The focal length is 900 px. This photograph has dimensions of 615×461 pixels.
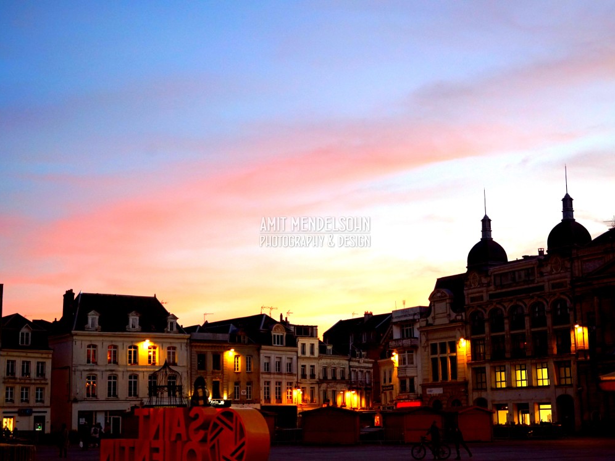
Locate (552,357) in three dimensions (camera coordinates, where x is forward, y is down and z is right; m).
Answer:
(79.32, 11.23, 21.68)

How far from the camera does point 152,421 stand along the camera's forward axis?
83.5 feet

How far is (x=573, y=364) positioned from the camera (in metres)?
77.2

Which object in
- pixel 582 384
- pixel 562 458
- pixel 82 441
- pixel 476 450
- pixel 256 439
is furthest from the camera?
pixel 582 384

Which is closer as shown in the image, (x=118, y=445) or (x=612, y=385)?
(x=612, y=385)

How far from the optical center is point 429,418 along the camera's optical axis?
5781cm

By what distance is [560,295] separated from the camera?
3108 inches

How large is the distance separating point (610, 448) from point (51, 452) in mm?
31614

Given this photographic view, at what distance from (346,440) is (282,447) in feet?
16.3

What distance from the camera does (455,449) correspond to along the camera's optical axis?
4572 centimetres

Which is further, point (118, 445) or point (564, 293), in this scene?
point (564, 293)

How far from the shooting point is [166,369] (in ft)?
111

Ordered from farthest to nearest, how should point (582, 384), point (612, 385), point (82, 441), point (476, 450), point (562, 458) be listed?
point (582, 384) > point (82, 441) > point (476, 450) > point (562, 458) > point (612, 385)

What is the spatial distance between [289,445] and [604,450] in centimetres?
2128

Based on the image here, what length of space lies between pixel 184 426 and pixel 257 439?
2.34 meters

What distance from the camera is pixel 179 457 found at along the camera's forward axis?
24655mm

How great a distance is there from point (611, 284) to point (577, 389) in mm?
9573

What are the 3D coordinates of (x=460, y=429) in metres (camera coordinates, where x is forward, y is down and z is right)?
(57.92, 12.85, 9.89)

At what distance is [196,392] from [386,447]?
98.4 feet

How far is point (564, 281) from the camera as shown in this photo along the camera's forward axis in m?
78.9

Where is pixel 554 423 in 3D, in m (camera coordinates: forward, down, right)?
(74.15, 15.90, 20.36)

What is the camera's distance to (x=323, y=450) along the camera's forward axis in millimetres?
48807

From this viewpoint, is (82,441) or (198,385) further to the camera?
(82,441)
